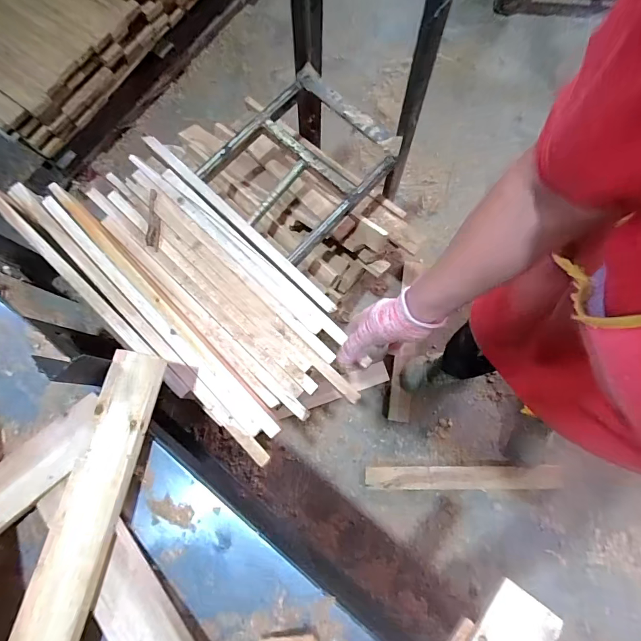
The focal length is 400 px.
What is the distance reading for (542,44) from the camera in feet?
5.107

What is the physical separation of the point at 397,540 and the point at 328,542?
19.9 cm

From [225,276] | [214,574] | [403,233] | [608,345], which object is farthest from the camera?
[403,233]

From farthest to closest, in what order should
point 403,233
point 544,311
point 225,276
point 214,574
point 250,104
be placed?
point 250,104, point 403,233, point 225,276, point 544,311, point 214,574

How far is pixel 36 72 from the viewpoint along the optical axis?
115.4cm

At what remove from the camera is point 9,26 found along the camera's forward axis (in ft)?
3.992

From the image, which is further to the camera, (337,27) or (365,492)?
(337,27)

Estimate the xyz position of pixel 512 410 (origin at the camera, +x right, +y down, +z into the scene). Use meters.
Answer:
(0.575, 0.270, 1.185)

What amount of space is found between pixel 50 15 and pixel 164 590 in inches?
63.24

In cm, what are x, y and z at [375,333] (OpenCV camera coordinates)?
(7.4, 1.8, 53.0)

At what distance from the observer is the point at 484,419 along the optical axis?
1187 millimetres

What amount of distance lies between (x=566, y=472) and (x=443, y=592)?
48.2cm

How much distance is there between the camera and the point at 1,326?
0.506 metres

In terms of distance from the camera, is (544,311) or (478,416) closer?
(544,311)

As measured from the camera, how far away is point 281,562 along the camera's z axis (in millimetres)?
440

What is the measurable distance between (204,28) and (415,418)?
1.606 m

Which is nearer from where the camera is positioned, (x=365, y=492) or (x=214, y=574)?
(x=214, y=574)

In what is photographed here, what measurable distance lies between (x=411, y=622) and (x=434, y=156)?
1.434m

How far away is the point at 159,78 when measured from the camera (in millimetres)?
1443

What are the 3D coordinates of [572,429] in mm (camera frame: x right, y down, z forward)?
(424, 183, 665)

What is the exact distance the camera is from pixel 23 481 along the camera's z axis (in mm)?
438

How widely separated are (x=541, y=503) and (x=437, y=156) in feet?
3.793

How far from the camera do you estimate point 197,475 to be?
46.2 centimetres
